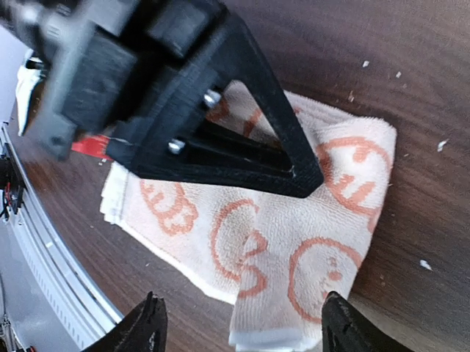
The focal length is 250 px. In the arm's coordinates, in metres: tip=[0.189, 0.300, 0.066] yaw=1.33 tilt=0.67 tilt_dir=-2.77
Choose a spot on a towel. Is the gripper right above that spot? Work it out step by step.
Towel: at (266, 253)
Going straight down, the gripper lands at: (262, 290)
Offset right in the image ≈ 0.000 m
Offset up in the image ≈ 0.017 m
Image right, in the arm's axes = (cos(yaw), sin(yaw)) = (cos(1.33), sin(1.33)) = (0.238, 0.971)
Image up, in the arm's axes = (-sin(yaw), cos(yaw)) = (-0.971, 0.238)
Move = offset right × image right + offset up × image up = 0.000 × (0.238, 0.971) + 0.017 × (-0.971, 0.238) = (-0.017, 0.004) m
Target = tip + move = (0.189, 0.300) + (-0.017, 0.004) = (0.172, 0.304) m
Distance to move = √((-0.017)² + 0.004²) = 0.017 m
Lined up (within 0.02 m)? 0.017 < 0.02, so yes
